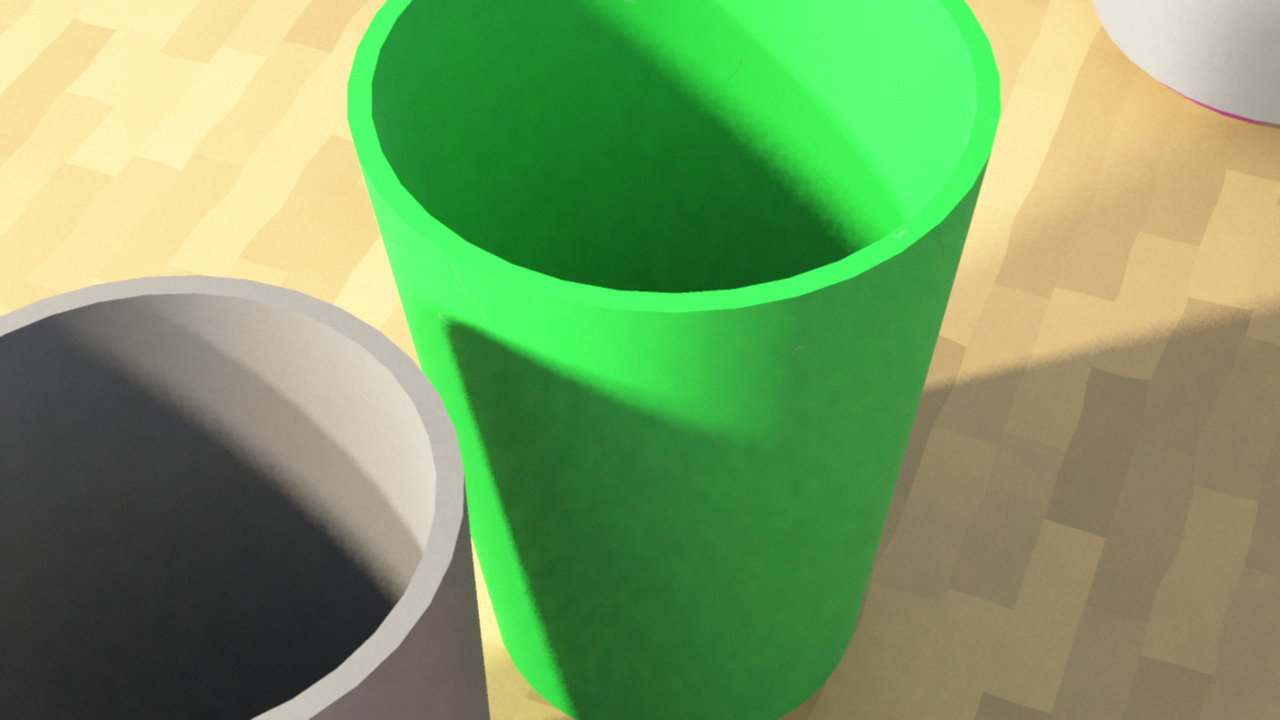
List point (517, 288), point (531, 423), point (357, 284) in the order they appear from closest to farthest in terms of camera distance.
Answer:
point (517, 288) → point (531, 423) → point (357, 284)

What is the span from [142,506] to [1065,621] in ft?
0.48

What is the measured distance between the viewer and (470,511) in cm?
32.7

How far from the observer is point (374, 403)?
269 millimetres

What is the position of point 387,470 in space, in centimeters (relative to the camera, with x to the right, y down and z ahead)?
(-3.0, 1.3, 27.7)

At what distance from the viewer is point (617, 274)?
1.171 feet

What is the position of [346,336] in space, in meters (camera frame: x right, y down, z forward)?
(-0.033, -0.003, 0.265)

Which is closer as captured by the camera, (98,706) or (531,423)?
(531,423)

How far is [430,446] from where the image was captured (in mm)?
253

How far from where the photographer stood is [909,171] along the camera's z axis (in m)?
0.32

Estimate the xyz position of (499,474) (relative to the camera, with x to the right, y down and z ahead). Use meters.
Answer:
(-0.018, 0.015, 0.306)

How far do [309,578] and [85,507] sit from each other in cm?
3.2

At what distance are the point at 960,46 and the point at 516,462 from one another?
7.7 cm

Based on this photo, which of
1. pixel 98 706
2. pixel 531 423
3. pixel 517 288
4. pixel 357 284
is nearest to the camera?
pixel 517 288

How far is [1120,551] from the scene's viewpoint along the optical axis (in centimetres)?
37.2

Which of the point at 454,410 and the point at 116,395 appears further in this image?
the point at 454,410

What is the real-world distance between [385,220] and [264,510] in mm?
42

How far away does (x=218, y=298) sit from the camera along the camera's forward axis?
10.62 inches

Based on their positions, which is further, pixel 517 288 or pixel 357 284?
pixel 357 284

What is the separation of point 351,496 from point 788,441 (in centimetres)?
5.4

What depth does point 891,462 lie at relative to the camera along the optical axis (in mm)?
317

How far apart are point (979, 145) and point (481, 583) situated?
12.5 cm

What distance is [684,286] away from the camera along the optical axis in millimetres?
360
